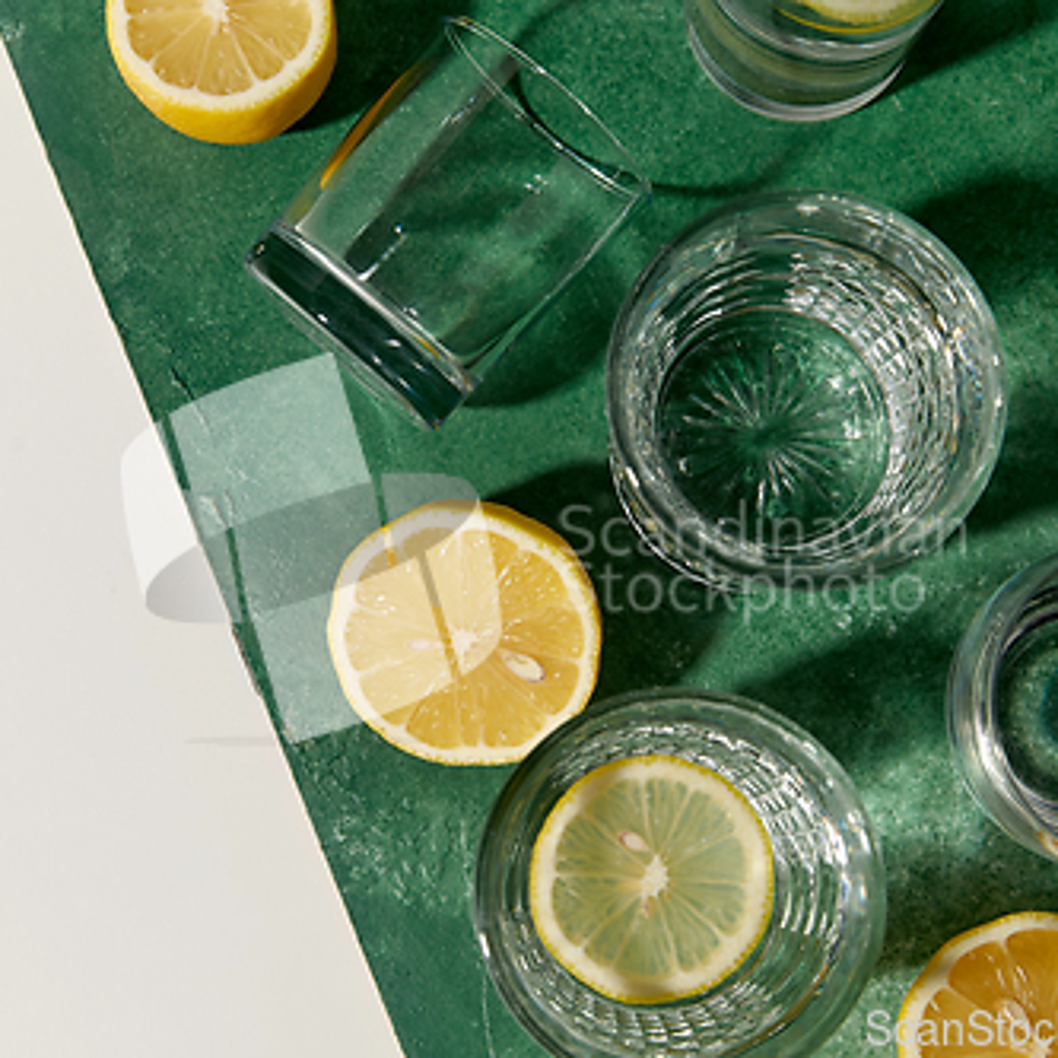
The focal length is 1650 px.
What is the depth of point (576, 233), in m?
0.365
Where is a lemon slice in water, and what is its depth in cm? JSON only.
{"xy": [652, 878], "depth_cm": 36.7}
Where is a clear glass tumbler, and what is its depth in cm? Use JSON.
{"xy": [802, 907], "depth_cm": 36.5}
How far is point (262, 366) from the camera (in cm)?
39.1
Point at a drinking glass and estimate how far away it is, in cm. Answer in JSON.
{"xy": [449, 220], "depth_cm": 36.2}
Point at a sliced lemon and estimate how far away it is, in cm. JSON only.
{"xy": [465, 633], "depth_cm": 36.8}
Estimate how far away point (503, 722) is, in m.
0.371
